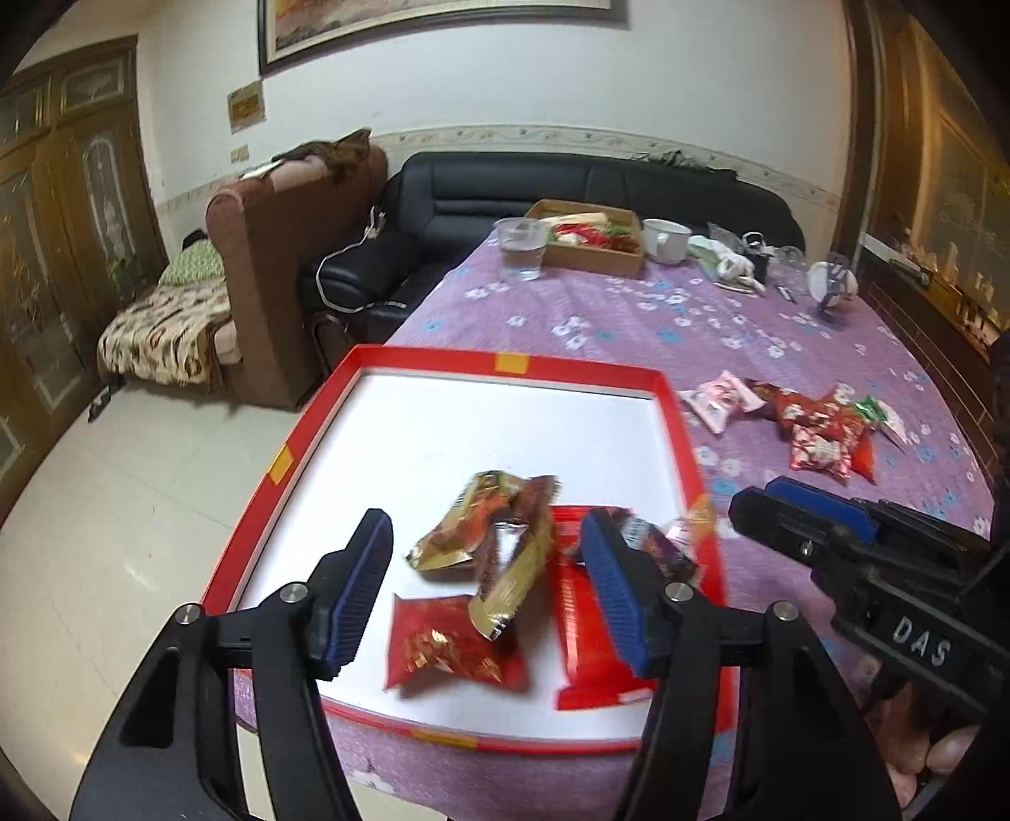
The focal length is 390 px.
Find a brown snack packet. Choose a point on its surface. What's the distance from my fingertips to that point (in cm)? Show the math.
Where the fingertips would meet: pixel (485, 515), depth: about 13.1 cm
Brown snack packet: pixel (517, 545), depth: about 14.2 cm
Ahead = object depth - fingertip depth = 14.2 - 13.1 = 1.1 cm
Right of the fingertips: about 1.2 cm
Down from the fingertips: about 1.5 cm
Total distance = sqrt(ahead^2 + right^2 + down^2) = sqrt(1.1^2 + 1.2^2 + 1.5^2) = 2.2 cm
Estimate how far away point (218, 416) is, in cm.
143.3
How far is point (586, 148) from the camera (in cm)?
141.6
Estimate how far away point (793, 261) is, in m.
0.527
